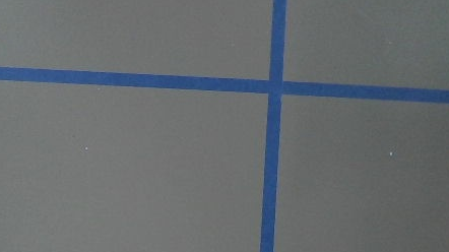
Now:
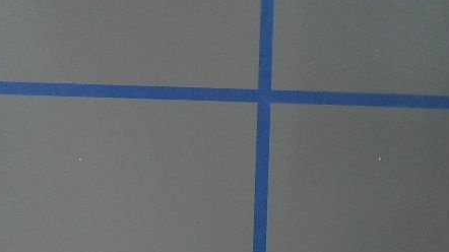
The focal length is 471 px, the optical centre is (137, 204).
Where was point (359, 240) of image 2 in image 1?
[368, 235]
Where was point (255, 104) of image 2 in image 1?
[266, 95]
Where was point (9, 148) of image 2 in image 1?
[15, 136]
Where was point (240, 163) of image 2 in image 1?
[249, 155]
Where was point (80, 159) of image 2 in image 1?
[87, 148]
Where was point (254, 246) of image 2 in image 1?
[261, 240]
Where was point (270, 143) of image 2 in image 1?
[280, 136]
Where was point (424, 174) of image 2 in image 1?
[435, 170]
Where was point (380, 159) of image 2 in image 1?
[391, 153]
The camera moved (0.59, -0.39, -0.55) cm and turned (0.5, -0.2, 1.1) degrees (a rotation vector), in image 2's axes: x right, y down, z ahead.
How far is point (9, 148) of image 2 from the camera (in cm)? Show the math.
In image 1: (15, 136)
Lens distortion: small
Corrected for the turn = (15, 136) rotated by (-0.5, 0.2, -1.1) degrees = (16, 143)
Shift in x = 16 - 9 = 7 px, too small to triangulate
Estimated depth ≈ 36.3 cm
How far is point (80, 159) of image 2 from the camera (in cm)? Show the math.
In image 1: (87, 148)
Lens distortion: small
Corrected for the turn = (87, 148) rotated by (-0.5, 0.2, -1.1) degrees = (88, 153)
Shift in x = 88 - 80 = 8 px, too small to triangulate
Estimated depth ≈ 36.2 cm
